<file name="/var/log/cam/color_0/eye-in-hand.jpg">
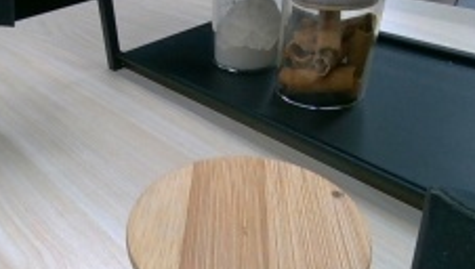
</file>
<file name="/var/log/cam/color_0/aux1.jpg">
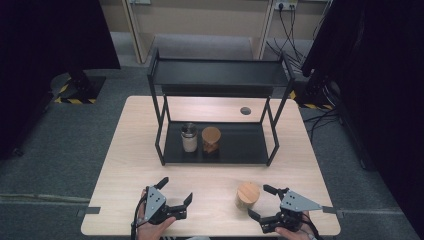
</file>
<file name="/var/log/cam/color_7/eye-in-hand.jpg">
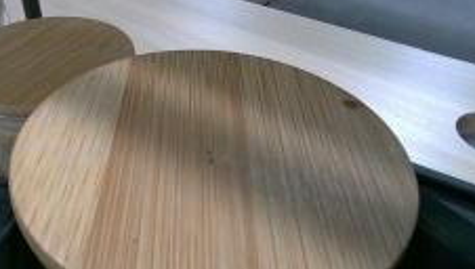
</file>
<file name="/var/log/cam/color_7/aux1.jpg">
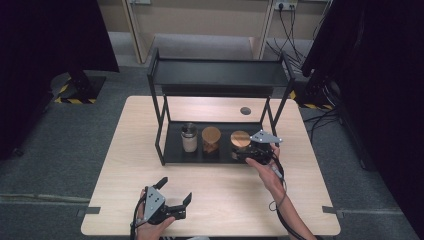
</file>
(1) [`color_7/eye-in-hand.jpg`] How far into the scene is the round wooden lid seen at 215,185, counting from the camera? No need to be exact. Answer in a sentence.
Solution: Seen from the camera, the round wooden lid seen at 215,185 lies at a depth of 3 inches.
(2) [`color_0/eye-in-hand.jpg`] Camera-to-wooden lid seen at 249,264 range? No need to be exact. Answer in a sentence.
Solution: The distance from the camera to the wooden lid seen at 249,264 comes out to 5 inches.
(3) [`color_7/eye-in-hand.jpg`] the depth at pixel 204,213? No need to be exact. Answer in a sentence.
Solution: By my estimate, pixel 204,213 is 3 inches from the camera.
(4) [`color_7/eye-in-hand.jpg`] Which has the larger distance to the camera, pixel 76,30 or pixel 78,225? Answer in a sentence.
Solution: For pixel 76,30 versus pixel 78,225, the deeper object is pixel 76,30.
